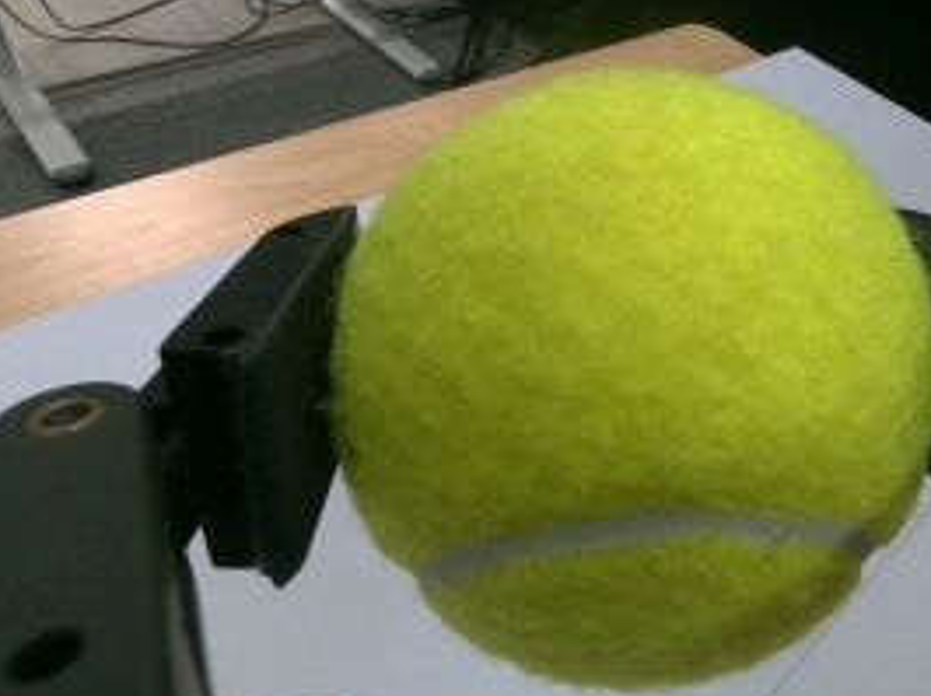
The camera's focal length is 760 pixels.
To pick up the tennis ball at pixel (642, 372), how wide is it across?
It's about 5.2 centimeters across.
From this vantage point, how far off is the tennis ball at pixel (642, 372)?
The depth is 5.2 centimeters.
